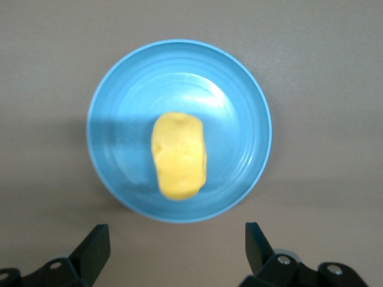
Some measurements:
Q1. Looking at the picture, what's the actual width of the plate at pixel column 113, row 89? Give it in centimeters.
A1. Probably around 20 cm.

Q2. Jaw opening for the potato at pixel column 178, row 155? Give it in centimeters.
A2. Looks like 5 cm.

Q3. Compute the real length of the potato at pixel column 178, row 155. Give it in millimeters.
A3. 88 mm, roughly.

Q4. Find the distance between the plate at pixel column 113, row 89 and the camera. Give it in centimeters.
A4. Estimated at 25 cm.

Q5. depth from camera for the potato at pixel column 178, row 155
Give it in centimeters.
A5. I'd estimate 22 cm.

